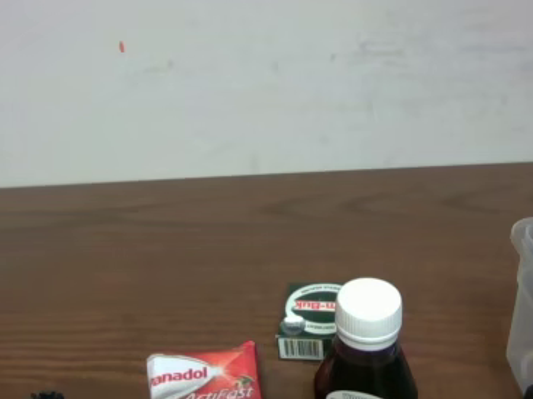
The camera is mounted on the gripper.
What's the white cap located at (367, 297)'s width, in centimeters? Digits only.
2.9

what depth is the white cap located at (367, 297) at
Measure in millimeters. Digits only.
214

